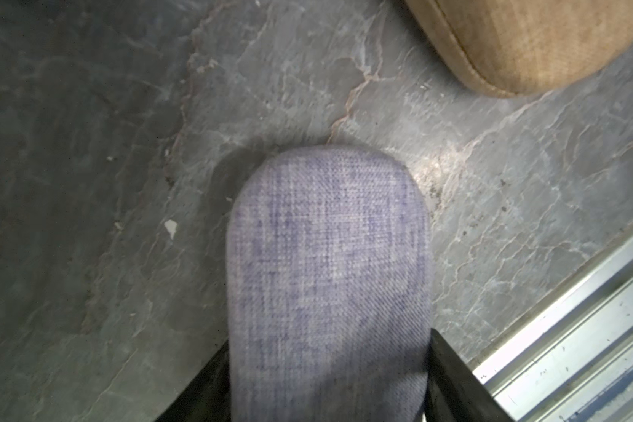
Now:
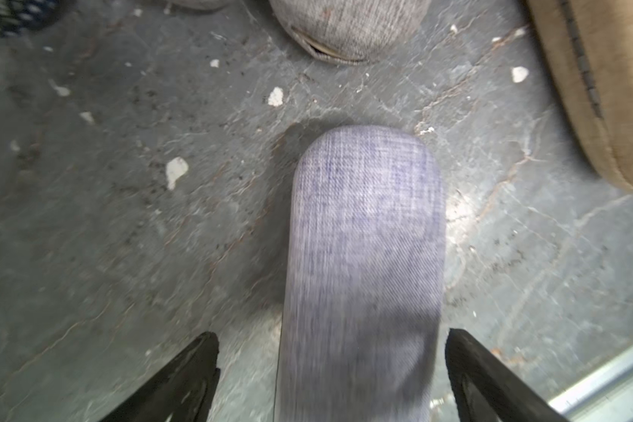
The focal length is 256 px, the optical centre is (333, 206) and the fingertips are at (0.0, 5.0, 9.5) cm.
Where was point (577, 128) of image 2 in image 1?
[417, 16]
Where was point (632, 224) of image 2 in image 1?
[537, 144]
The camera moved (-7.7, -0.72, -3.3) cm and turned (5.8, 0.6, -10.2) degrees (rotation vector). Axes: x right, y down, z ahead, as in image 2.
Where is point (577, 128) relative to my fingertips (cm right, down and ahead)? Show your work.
In image 1: (417, 16)
Lens distortion: small
Without the rotation = (417, 16) rotated by (-5.8, -0.6, 10.2) degrees = (437, 70)
Shift in x = 437 - 577 = -140 px
Pixels from centre = 437 - 333 = 104 px
Depth = (focal length * move right - pixels from centre * move ahead) / shift = (256 * (-7.7) - 104 * (-3.3)) / (-140) = (-1971.2 - (-343.2)) / (-140) = -1628 / (-140) = 11.6 cm
Right of the camera ~ 11.1 cm
Down from the camera ~ -3.3 cm
From the fingertips = (right, down, depth) - fingertips = (11.1, -3.3, 11.6) - (0.0, 5.0, 9.5) = (11.1, -8.3, 2.1) cm
Between the fingers? no
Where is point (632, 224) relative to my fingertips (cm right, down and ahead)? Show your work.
In image 1: (537, 144)
Lens distortion: small
Without the rotation = (537, 144) rotated by (-5.8, -0.6, 10.2) degrees = (536, 207)
Shift in x = 536 - 632 = -96 px
Pixels from centre = 536 - 333 = 203 px
Depth = (focal length * move right - pixels from centre * move ahead) / shift = (256 * (-7.7) - 203 * (-3.3)) / (-96) = (-1971.2 - (-669.9)) / (-96) = -1301.3 / (-96) = 13.6 cm
Right of the camera = (x - centre x) * depth / focal length = (632 - 333) * 13.6 / 256 = 15.9 cm
Down from the camera = (y - centre y) * depth / focal length = (224 - 206) * 13.6 / 256 = 1.0 cm
From the fingertips = (right, down, depth) - fingertips = (15.9, 1.0, 13.6) - (0.0, 5.0, 9.5) = (15.9, -4.0, 4.1) cm
Between the fingers? no
